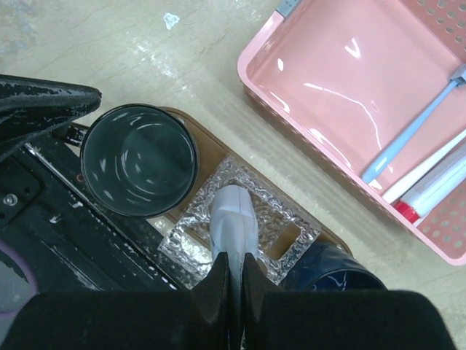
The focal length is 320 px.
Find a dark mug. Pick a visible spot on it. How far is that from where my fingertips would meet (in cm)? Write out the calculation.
Where the fingertips would meet: pixel (237, 257), depth ≈ 14.6 cm
Dark mug: pixel (139, 160), depth ≈ 32.2 cm
Forward = object depth − fingertip depth = 32.2 − 14.6 = 17.6 cm
Right of the fingertips ≈ -10.3 cm
Down from the fingertips ≈ -5.5 cm
Distance = √(forward² + right² + down²) = √(17.6² + (-10.3)² + (-5.5)²) = 21.1 cm
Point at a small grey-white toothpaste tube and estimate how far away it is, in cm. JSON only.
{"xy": [233, 219], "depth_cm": 17.3}
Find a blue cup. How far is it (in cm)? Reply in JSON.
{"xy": [329, 267], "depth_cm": 27.2}
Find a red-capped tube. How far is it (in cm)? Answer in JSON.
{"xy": [459, 170], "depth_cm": 34.4}
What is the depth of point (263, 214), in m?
0.264
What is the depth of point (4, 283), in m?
0.357
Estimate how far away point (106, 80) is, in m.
0.346
